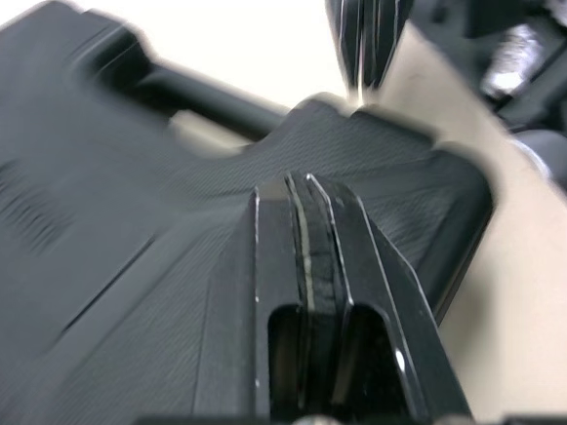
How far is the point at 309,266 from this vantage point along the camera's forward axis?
0.199 ft

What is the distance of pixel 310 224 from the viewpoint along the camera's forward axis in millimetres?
67

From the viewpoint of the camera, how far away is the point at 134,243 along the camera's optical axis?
13.5 centimetres

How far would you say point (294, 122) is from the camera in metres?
0.158

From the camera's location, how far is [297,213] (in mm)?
69

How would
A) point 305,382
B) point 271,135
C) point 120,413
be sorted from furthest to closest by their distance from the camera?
1. point 271,135
2. point 120,413
3. point 305,382

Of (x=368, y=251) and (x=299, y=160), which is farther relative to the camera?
(x=299, y=160)

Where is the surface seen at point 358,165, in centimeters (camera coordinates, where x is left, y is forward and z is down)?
(-2.8, 14.1, -1.8)

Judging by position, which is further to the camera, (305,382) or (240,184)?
(240,184)

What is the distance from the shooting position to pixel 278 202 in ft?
0.240

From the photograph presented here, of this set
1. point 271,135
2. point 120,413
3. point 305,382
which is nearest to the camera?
point 305,382

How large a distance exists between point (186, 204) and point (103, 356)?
2.21 inches

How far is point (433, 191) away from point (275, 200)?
0.077 m

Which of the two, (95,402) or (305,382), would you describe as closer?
(305,382)

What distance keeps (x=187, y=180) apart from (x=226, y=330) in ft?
0.320

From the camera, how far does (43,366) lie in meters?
0.121

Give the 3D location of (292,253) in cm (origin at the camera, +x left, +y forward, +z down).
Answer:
(-0.1, 6.2, 0.7)

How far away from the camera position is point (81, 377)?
11.9cm

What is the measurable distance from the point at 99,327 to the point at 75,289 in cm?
1.7

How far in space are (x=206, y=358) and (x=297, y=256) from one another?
0.80 inches

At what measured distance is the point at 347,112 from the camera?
157 millimetres

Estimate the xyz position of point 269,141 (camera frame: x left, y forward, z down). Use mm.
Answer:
(6, 154, -28)
